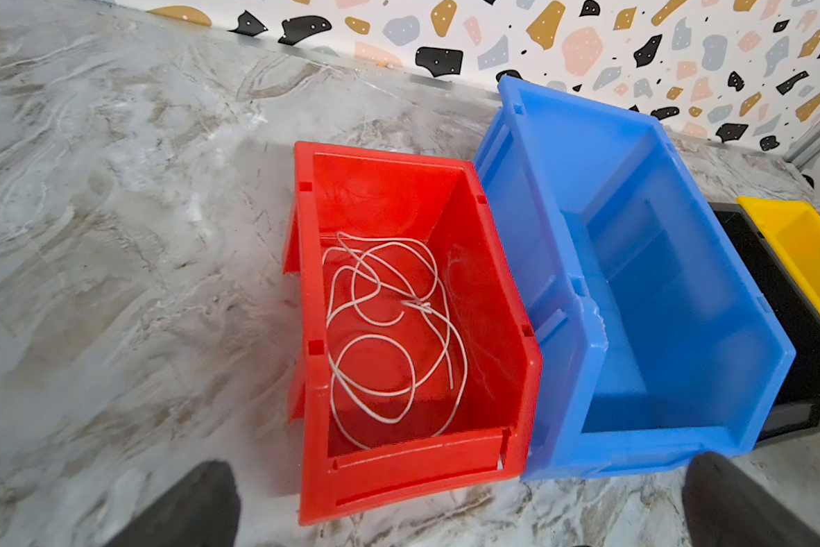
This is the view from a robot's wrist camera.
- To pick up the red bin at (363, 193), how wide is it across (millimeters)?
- Around 117mm.
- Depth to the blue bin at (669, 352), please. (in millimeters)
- Around 345mm.
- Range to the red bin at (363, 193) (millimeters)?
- Around 309mm.
